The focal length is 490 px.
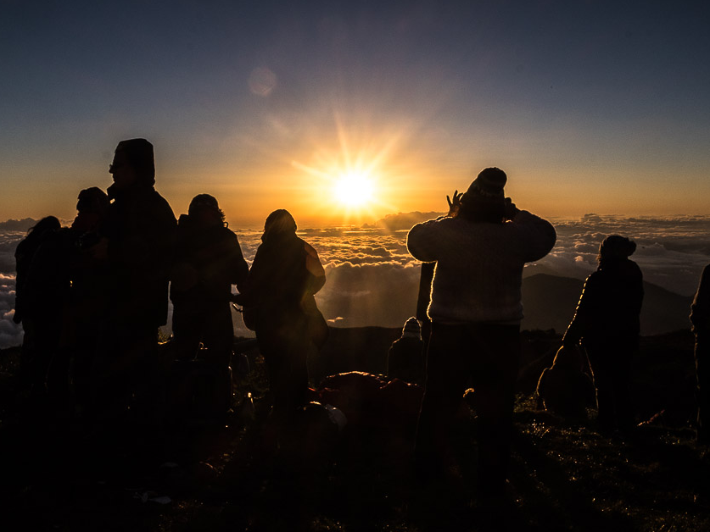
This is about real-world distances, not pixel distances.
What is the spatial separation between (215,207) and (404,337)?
3958mm

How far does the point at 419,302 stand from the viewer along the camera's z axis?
6423mm

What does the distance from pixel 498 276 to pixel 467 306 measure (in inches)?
12.5

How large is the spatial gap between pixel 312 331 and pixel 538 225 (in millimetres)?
2852

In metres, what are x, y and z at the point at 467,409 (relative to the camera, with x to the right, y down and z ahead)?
(1.52, 1.95, 6.64)

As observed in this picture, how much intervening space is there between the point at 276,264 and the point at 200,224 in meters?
1.14

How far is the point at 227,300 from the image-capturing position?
5.79 meters

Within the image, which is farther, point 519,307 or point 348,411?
point 348,411

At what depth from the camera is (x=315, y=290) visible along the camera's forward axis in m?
5.49

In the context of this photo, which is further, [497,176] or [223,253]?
[223,253]

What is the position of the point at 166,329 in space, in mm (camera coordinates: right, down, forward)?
(-6716, 2284, 17234)

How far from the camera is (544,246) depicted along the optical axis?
12.2 feet

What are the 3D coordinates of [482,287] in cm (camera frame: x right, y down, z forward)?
(95, 16, 369)

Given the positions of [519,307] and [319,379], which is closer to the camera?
[519,307]

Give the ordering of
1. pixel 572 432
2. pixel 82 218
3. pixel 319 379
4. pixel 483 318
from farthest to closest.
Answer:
1. pixel 319 379
2. pixel 572 432
3. pixel 82 218
4. pixel 483 318

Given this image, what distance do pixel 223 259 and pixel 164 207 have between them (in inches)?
59.1

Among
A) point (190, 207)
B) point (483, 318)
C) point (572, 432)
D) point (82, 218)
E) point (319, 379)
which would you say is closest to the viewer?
point (483, 318)

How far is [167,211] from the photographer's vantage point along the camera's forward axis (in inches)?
169

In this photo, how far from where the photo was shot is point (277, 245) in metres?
5.27

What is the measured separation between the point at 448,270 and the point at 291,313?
215 centimetres

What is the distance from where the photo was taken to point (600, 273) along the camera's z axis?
6.68 m

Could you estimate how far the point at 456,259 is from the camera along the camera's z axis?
3.72 meters

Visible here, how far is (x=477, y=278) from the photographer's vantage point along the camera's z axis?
12.1ft
